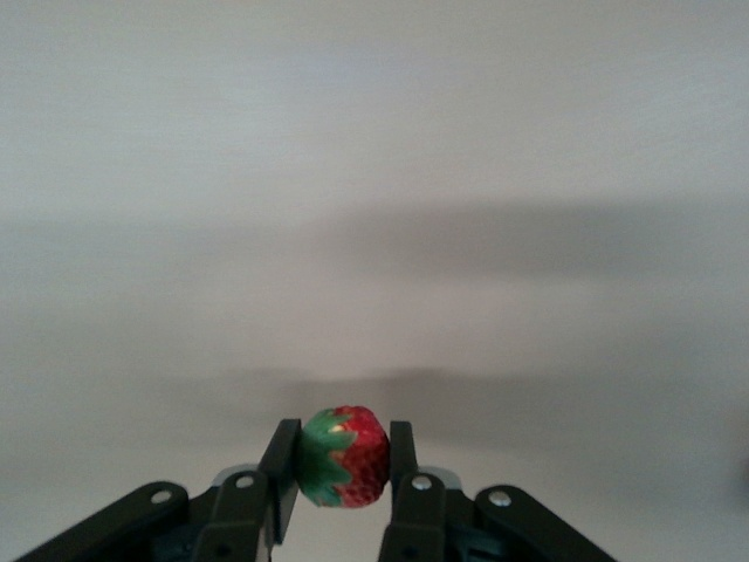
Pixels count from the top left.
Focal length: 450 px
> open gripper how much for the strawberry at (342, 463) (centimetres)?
3
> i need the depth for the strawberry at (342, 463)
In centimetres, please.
13
